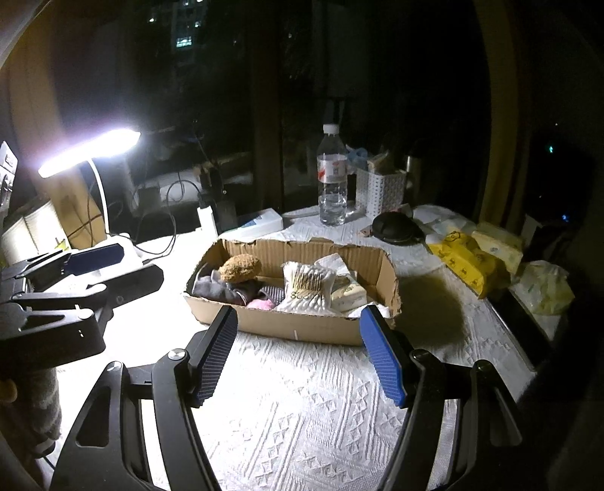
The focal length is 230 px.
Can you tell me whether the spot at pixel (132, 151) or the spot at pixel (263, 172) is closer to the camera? the spot at pixel (132, 151)
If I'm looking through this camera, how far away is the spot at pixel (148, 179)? about 433 millimeters
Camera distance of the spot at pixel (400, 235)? about 423 millimeters
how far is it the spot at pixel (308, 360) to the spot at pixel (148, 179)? about 489 millimeters
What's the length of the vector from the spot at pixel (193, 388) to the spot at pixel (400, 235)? about 435 millimeters
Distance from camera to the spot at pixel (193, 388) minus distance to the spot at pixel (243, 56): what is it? about -338 millimeters
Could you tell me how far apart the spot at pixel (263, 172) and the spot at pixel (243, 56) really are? about 308 millimeters
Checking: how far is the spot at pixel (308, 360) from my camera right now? about 251 millimeters
